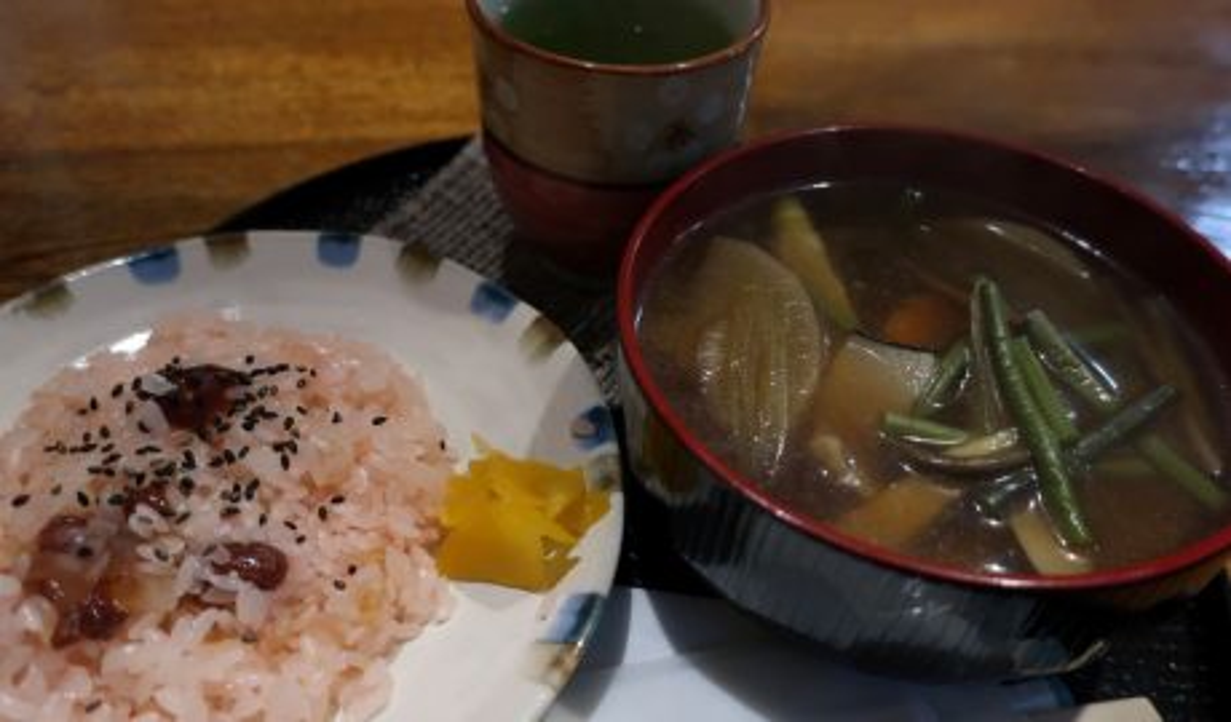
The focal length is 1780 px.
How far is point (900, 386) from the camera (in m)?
0.409
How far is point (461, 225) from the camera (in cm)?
51.3
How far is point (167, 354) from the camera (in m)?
0.458
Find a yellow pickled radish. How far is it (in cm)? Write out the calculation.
Position in the image: (515, 520)
Edges: (437, 549), (608, 498)
Apparent span = √((608 - 437)² + (549 - 498)²) = 178 px
Real span ≈ 4.2 cm
Depth = focal length · real span / apparent span = 1780 · 4.2 / 178 = 42.0 cm
